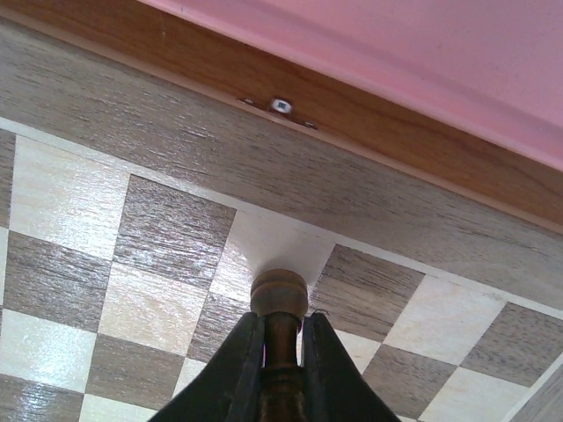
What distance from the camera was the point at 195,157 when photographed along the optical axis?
0.092 metres

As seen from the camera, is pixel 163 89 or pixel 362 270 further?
pixel 362 270

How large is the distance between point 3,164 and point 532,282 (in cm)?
16.0

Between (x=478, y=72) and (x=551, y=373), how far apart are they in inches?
4.30

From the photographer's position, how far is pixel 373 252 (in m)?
0.104

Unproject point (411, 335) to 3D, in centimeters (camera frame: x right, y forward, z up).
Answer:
(4.4, 11.6, -4.2)

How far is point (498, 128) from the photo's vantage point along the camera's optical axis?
10.1 cm

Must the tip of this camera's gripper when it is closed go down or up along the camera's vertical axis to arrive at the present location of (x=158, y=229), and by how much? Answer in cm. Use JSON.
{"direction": "up", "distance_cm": 2.8}

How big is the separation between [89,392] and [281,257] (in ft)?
0.300

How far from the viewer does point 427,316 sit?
11.3 cm

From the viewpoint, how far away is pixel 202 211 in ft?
0.323

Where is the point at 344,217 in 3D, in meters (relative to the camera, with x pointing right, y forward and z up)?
(0.018, 0.099, -0.002)

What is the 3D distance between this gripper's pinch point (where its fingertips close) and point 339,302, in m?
0.024

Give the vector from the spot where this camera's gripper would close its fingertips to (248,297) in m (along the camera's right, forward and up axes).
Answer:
(-0.012, 0.015, 0.006)

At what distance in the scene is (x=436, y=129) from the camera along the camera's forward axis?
114 millimetres

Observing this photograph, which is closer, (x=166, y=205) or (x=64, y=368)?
(x=166, y=205)

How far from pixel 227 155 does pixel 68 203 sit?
0.048 meters

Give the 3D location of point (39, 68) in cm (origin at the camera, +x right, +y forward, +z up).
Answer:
(-6.0, 8.4, 3.5)

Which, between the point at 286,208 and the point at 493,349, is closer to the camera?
the point at 286,208

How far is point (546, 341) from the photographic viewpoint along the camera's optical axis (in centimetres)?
11.7

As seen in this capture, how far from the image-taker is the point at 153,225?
100 mm

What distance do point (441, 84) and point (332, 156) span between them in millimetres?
44

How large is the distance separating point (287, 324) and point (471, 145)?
0.086 metres

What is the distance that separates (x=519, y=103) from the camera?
0.354ft

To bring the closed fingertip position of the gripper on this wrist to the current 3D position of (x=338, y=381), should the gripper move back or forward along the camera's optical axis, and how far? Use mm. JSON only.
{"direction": "back", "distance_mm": 37}
